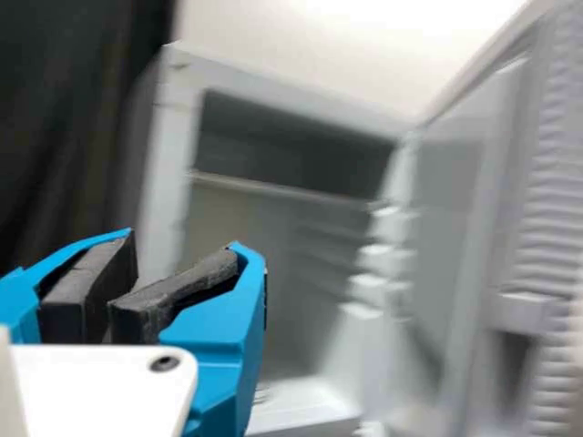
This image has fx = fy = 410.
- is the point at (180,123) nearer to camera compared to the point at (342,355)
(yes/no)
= yes
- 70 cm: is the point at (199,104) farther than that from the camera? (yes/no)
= no
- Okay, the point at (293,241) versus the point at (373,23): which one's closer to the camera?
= point at (293,241)
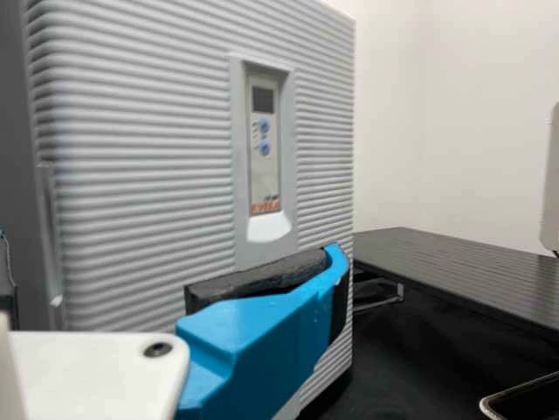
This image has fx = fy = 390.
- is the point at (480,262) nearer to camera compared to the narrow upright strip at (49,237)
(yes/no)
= no
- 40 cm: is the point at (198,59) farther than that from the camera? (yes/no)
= no
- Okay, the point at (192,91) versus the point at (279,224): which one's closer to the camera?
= point at (192,91)
